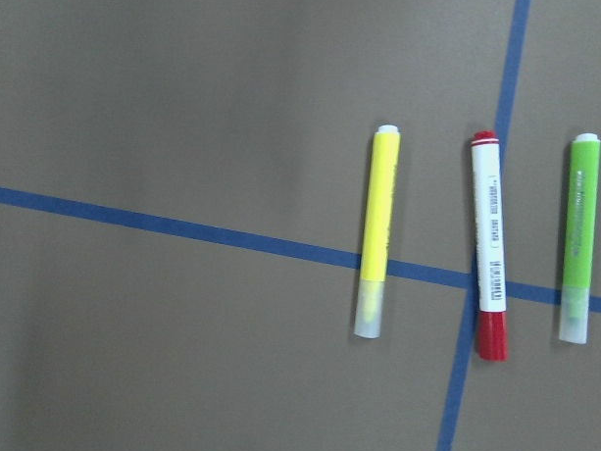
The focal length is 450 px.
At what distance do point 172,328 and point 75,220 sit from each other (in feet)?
0.307

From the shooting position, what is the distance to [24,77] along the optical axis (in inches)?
11.43

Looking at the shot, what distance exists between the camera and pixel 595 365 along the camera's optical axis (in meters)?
0.299

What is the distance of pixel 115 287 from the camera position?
290 millimetres

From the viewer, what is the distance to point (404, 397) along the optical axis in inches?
11.58

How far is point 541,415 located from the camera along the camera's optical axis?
29.8cm

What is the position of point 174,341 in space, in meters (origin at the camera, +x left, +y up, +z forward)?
(0.081, -0.074, 0.291)

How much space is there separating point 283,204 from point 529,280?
0.168m

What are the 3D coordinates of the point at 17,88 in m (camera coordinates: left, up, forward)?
(0.183, 0.088, 0.290)

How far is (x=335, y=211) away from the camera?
29.5cm

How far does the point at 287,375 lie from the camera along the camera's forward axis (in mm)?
292

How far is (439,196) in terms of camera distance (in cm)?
29.7

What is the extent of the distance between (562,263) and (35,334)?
34.3 centimetres

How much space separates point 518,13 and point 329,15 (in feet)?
0.407

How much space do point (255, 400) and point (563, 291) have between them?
20.9cm

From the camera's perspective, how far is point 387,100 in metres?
0.297

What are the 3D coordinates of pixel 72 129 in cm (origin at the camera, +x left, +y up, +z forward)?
(14.7, 6.2, 29.1)

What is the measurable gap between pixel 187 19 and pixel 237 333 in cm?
20.6
